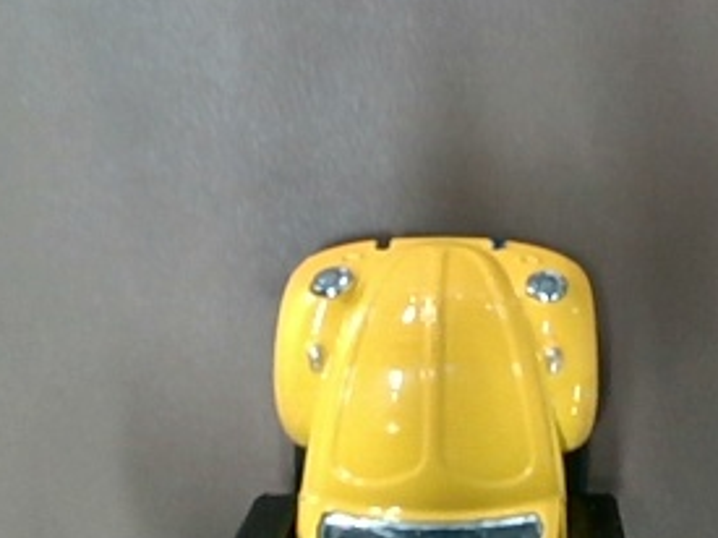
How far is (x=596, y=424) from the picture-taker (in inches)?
6.26

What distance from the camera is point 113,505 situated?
173mm

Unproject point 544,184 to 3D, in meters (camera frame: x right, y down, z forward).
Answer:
(0.028, -0.013, 0.152)

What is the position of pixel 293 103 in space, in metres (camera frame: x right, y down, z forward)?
(-0.010, -0.025, 0.155)

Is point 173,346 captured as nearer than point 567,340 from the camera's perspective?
No

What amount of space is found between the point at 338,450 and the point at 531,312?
33 mm

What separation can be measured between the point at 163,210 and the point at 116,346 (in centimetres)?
2.3

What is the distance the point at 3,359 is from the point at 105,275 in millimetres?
22

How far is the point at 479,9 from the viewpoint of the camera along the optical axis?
0.15m

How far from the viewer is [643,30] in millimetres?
146

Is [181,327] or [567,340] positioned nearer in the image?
[567,340]

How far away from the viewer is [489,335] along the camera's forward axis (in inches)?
5.53

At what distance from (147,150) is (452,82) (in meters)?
0.05

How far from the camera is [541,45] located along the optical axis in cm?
14.8

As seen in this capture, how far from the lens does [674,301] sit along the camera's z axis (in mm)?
153

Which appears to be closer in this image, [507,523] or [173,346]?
[507,523]

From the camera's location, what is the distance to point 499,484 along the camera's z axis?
0.14 metres

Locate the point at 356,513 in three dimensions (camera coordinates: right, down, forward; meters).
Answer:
(0.000, 0.032, 0.138)

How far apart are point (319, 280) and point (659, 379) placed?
55 mm

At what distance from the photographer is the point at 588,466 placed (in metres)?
0.16

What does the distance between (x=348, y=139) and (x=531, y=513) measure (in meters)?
0.06
